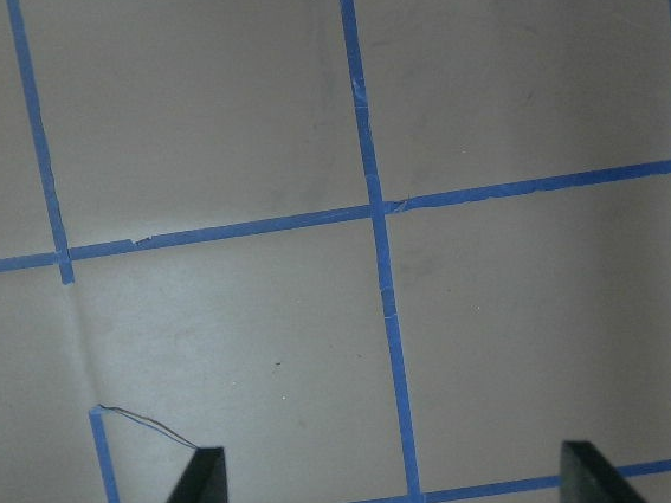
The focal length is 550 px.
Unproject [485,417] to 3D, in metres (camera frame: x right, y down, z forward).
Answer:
(0.121, 0.134, 0.439)

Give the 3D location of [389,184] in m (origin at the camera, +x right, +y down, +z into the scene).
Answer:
(0.041, -0.051, 0.419)

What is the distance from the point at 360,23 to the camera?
1.329 ft

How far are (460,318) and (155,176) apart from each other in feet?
0.852

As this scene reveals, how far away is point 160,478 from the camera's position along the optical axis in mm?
453

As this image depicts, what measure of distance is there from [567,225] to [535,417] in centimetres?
15.6

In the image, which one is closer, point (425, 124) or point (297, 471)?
point (425, 124)

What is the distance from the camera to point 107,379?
444mm

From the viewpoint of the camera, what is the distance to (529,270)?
1.390 feet

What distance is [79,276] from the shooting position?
1.425 ft

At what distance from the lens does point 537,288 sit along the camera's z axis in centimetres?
42.5

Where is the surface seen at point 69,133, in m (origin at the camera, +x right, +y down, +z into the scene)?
(-0.201, -0.089, 0.421)

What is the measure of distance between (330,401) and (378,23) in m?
0.292

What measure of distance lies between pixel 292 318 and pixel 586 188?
247 millimetres

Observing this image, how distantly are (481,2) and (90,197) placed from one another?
32.6 centimetres

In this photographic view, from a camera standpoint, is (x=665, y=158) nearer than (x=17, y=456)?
Yes

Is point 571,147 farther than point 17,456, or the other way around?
point 17,456

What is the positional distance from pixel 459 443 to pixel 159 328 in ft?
0.846

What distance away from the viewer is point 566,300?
426 mm

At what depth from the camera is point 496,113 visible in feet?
1.345

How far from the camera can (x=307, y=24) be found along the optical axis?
1.333 feet
